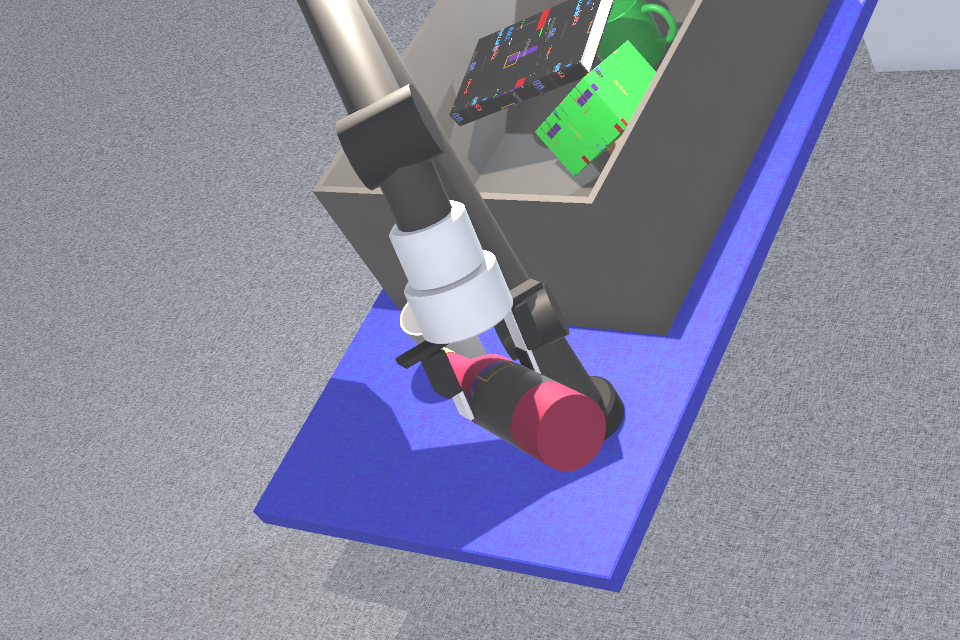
(1) Checking: how far is the bottle seen at column 531, row 410 from my camera right now? Answer in a sentence.
Solution: In this image, the depth of the bottle seen at column 531, row 410 is roughly 1.18 m.
(2) Let me know the depth of the surface at column 358, row 54. Answer in a sentence.
Solution: The surface at column 358, row 54 lies at roughly 1.22 m from the camera.
(3) Tell me the distance from the viewpoint to the surface at column 265, row 124. Answer in a sentence.
Solution: The camera's distance to the surface at column 265, row 124 comes out to 4.28 m.
